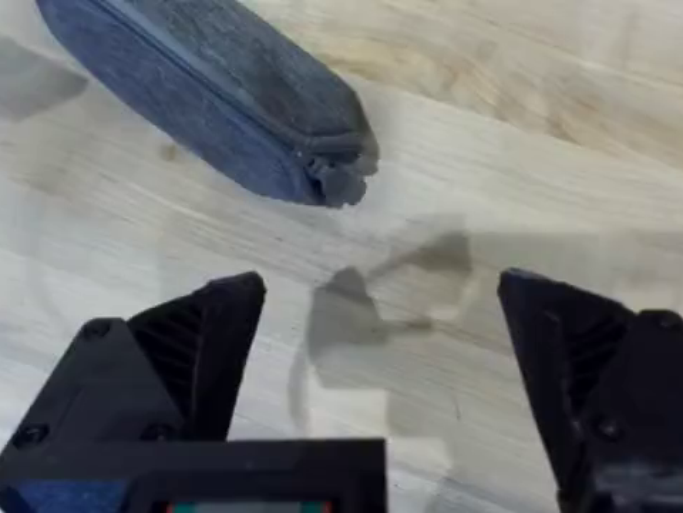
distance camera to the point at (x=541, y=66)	0.31 metres
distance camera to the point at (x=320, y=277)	0.33 metres
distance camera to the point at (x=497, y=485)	0.31 metres
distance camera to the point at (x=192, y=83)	0.27 metres
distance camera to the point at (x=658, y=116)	0.30 metres
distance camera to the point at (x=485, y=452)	0.32 metres
